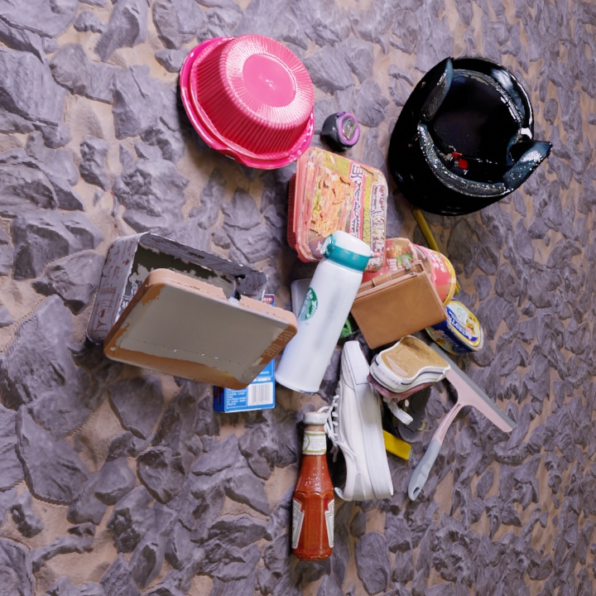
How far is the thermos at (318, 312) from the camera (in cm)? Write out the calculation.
Edge pixels: (353, 235), (292, 390)
Real span across the view ≈ 23.1 cm
Span in the image = √((353 − 292)² + (390 − 235)²) = 167 px
Focal length ≈ 760 px
Distance from the camera = focal length × real span / span in the image = 760 × 23.1 / 167 = 105.1 cm
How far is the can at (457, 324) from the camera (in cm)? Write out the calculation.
Edge pixels: (445, 308), (484, 341)
Real span across the view ≈ 9.2 cm
Span in the image = √((484 − 445)² + (341 − 308)²) = 51 px
Distance from the camera = focal length × real span / span in the image = 760 × 9.2 / 51 = 137.1 cm
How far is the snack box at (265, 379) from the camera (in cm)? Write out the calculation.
Edge pixels: (264, 293), (264, 409)
Real span across the view ≈ 15.6 cm
Span in the image = 409 − 293 = 116 px
Distance from the camera = focal length × real span / span in the image = 760 × 15.6 / 116 = 102.2 cm
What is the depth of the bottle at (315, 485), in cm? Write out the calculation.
Edge pixels: (313, 412), (312, 561)
Real span across the view ≈ 21.4 cm
Span in the image = √((313 − 312)² + (561 − 412)²) = 149 px
Distance from the camera = focal length × real span / span in the image = 760 × 21.4 / 149 = 109.2 cm
